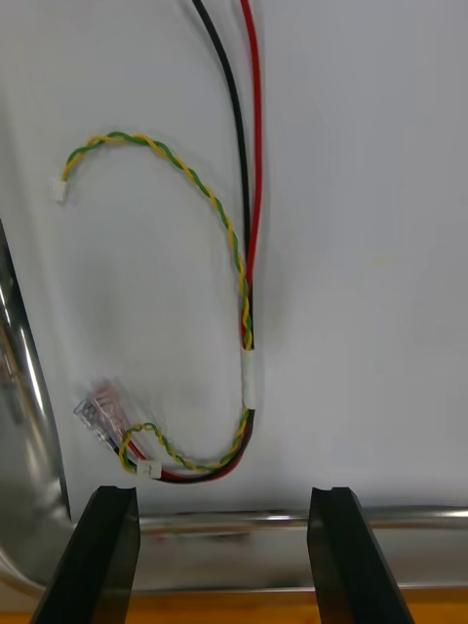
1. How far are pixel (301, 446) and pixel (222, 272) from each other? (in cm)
Pixel (301, 446) and pixel (222, 272) are 7.6cm apart.
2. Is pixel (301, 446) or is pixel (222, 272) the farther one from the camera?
Of pixel (301, 446) and pixel (222, 272), the camera is farther from pixel (301, 446).
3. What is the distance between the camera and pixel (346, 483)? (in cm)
Along the camera's viewing axis, pixel (346, 483) is 15.6cm out.
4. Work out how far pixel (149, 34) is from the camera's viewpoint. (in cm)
Along the camera's viewing axis, pixel (149, 34) is 9.7cm out.
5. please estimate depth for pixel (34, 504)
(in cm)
Pixel (34, 504) is at a depth of 14.7cm.
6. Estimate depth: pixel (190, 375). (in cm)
From the lens, pixel (190, 375) is about 13.7cm away.
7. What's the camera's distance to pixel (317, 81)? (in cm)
The camera sees pixel (317, 81) at a depth of 10.1cm.
